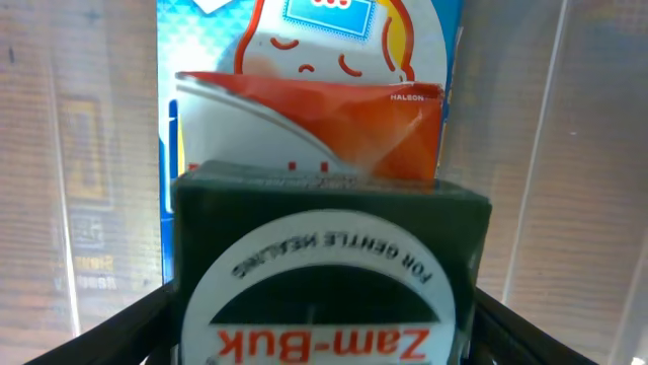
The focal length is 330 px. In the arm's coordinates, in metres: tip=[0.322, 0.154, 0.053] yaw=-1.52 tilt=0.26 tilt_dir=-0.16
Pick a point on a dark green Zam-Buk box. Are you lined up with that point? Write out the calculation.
Dark green Zam-Buk box: pixel (327, 260)
Spot straight below the gripper: (320, 301)
Gap right in the image ≈ 0.000 m
Gap up in the image ≈ 0.024 m
Image right, in the arm's axes = (cos(yaw), sin(yaw)) = (cos(-1.52), sin(-1.52)) = (0.051, -0.999)
Image up, in the arm's axes = (-sin(yaw), cos(yaw)) = (0.999, 0.051)
Move = gap right × image right + gap up × image up = 0.000 × (0.051, -0.999) + 0.024 × (0.999, 0.051) = (0.024, 0.001) m
Goal = tip + move = (0.322, 0.154) + (0.024, 0.001) = (0.346, 0.155) m
Distance to move = √(0.024² + 0.001²) = 0.024 m
Lined up (within 0.02 m)? 0.024 ≥ 0.02, so no
